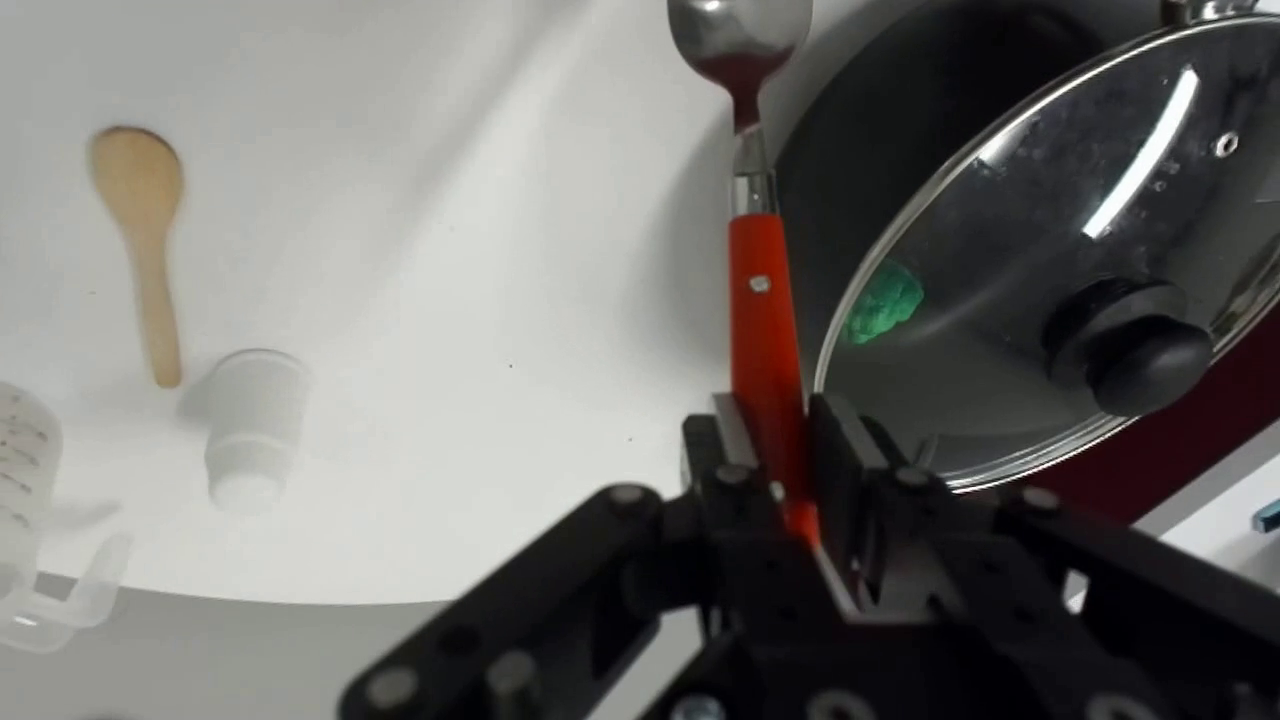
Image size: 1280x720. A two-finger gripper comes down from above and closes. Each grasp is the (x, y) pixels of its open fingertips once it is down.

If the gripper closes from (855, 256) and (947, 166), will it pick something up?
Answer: No

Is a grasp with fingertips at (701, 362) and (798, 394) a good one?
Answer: No

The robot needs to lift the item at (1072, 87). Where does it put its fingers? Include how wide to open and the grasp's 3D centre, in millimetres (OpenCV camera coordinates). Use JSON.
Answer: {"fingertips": [[862, 188], [933, 235]], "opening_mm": 44, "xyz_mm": [95, -54, 269]}

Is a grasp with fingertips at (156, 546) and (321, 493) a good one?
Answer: No

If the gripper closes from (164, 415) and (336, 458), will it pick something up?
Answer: Yes

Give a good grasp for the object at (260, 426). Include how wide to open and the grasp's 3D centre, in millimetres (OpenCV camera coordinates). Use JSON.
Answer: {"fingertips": [[200, 470], [308, 419]], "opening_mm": 53, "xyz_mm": [-172, 37, 326]}

